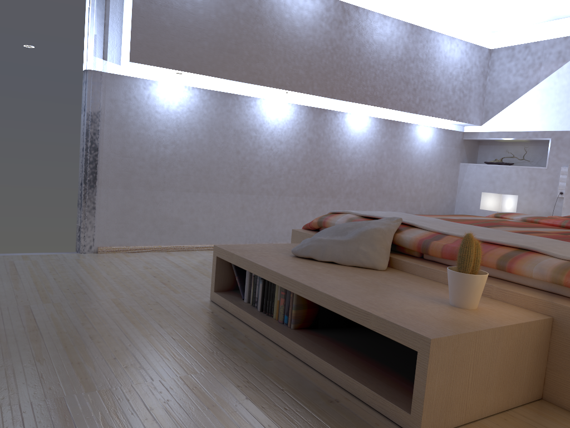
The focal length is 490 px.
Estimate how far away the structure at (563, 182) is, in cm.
471.5
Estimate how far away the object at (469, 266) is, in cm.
180.9
